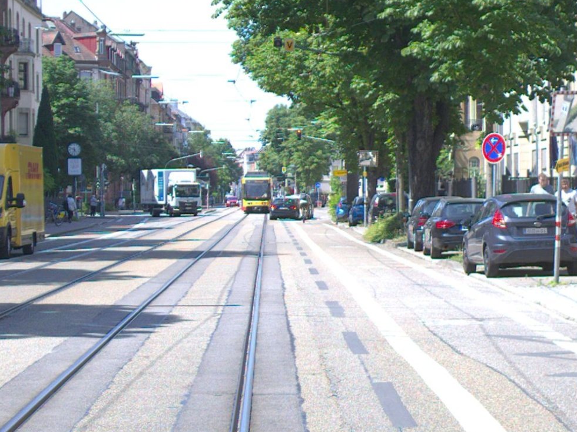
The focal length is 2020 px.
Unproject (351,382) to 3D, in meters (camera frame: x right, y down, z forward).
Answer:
(0.50, 1.30, 15.87)

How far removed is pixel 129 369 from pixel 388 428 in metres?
4.58

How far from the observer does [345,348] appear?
19.3 meters

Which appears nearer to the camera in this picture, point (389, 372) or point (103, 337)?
point (389, 372)

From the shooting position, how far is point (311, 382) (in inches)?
623

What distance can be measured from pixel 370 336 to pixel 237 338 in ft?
5.47

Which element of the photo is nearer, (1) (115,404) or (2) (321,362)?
(1) (115,404)

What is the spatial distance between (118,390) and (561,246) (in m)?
20.6

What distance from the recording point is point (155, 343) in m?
19.6

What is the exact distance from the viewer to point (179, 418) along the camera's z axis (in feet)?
43.4

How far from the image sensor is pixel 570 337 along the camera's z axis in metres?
21.8

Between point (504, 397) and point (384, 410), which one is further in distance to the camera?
point (504, 397)

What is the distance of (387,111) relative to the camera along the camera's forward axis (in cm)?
7489

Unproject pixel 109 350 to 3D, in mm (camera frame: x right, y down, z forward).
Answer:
(-1670, 1245, 18851)

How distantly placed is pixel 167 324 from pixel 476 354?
4.70 m

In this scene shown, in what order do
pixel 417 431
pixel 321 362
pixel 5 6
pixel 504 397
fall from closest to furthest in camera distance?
pixel 417 431 → pixel 504 397 → pixel 321 362 → pixel 5 6

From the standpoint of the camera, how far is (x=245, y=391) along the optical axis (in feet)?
49.1

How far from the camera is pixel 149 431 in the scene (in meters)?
12.6

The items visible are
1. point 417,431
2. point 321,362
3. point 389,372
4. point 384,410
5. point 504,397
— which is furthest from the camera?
point 321,362

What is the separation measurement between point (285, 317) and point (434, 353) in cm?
495

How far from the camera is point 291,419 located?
43.1ft

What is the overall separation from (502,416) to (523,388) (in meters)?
2.15

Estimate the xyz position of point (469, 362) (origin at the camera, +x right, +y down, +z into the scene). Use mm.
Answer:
(1616, 1303, 18020)
